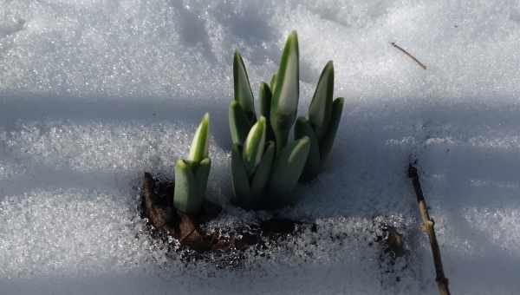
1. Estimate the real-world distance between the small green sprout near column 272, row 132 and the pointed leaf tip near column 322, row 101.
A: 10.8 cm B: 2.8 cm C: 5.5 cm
B
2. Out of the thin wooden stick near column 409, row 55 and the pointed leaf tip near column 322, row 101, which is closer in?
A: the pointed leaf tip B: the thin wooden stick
A
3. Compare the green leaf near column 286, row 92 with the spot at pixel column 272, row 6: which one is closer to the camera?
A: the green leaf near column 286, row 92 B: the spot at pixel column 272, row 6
A
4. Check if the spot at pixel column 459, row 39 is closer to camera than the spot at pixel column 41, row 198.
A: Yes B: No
B
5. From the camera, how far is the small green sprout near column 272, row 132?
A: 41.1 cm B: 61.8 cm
A
